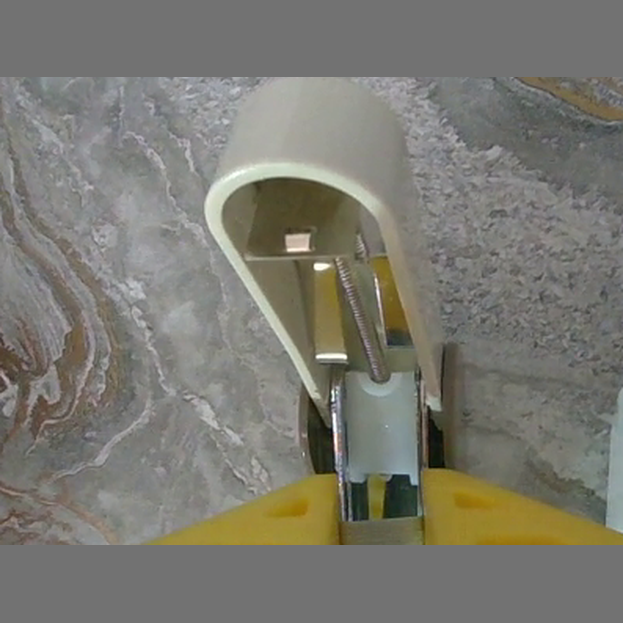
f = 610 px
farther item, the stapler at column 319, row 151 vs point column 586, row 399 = point column 586, row 399
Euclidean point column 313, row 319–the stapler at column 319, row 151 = 30 millimeters
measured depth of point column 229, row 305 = 141 millimeters
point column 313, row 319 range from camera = 87 millimeters
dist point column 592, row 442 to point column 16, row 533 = 132 millimeters
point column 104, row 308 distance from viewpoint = 150 millimeters
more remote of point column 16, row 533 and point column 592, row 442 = point column 16, row 533
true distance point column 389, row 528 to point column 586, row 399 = 49 millimeters
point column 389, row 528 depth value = 98 millimeters
